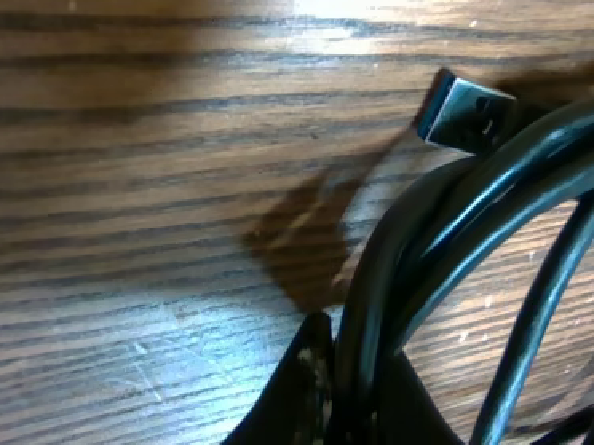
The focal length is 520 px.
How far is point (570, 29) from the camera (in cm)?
8.8
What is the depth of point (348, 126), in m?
0.083
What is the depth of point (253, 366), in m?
0.102
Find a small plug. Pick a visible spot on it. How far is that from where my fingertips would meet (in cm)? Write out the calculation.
Where the fingertips would meet: at (352, 342), depth: about 9.5 cm
Small plug: at (465, 115), depth: about 8.9 cm
Forward = object depth - fingertip depth = 8.9 - 9.5 = -0.6 cm
Right of the fingertips: about 1.9 cm
Down from the fingertips: about -4.1 cm
Total distance = sqrt(forward^2 + right^2 + down^2) = sqrt((-0.6)^2 + 1.9^2 + (-4.1)^2) = 4.6 cm
